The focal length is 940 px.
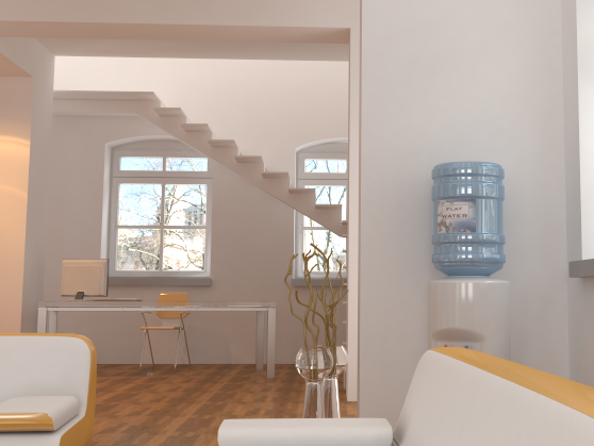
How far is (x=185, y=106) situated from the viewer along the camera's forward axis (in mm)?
11648

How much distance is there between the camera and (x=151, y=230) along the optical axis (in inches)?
538

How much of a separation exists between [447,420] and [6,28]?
6581 mm

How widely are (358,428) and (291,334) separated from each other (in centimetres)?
852

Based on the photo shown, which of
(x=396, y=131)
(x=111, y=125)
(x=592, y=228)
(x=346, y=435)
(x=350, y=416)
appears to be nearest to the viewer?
(x=346, y=435)

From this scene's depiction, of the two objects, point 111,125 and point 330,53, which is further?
point 111,125

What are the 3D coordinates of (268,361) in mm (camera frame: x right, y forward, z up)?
(-269, 9454, -1360)

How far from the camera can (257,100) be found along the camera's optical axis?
11.6 m

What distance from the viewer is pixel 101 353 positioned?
11.5 metres

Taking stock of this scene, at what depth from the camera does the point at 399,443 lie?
2.94 metres

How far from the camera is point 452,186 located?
183 inches

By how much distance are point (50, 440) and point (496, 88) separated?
3006mm

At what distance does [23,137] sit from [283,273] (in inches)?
135

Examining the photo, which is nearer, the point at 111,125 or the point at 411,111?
the point at 411,111

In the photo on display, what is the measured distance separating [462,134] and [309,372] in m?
1.52

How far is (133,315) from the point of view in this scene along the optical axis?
11.5 metres

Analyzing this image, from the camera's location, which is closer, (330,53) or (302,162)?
(330,53)

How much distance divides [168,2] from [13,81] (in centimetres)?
277

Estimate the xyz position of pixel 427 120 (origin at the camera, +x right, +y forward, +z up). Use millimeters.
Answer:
(713, 5104, 558)

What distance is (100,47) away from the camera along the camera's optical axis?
10.1 metres

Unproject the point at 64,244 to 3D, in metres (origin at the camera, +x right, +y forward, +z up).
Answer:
(-2.75, 11.57, -0.24)

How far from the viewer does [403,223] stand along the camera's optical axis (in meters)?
5.07

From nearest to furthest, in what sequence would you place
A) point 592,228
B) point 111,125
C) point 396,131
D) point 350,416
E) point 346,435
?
1. point 346,435
2. point 592,228
3. point 396,131
4. point 350,416
5. point 111,125
